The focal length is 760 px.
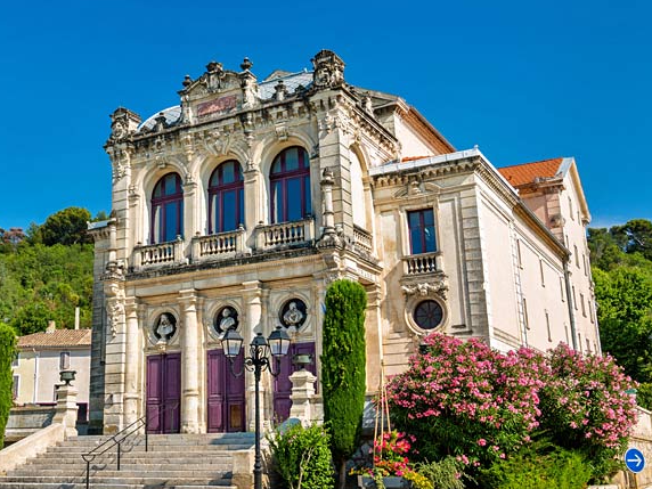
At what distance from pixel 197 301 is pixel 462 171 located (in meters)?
9.35

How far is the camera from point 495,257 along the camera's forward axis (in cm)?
2470

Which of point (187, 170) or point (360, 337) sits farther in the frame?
point (187, 170)

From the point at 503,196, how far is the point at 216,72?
10.8 meters

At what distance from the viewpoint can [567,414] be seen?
17.4 meters

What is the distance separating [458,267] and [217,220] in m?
8.11

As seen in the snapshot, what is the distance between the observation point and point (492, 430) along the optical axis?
1633 cm

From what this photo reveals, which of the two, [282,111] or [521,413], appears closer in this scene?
[521,413]

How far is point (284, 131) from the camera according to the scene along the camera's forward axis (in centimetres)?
2438

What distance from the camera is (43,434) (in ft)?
71.9

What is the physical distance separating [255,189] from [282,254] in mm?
2723

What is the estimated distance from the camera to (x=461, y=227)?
77.9 ft

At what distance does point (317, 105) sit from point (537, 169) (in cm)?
1766

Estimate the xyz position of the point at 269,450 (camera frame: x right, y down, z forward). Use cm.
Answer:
(-133, 485, 1769)

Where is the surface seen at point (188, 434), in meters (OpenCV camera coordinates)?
(-3.98, 5.51, 21.69)

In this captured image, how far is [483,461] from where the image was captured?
1643 centimetres

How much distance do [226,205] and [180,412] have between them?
692cm

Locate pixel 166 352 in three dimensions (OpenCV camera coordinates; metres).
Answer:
(-5.22, 3.55, 24.58)

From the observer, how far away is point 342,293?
18788 millimetres

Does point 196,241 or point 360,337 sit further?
point 196,241

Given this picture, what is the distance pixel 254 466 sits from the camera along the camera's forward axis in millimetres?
15275
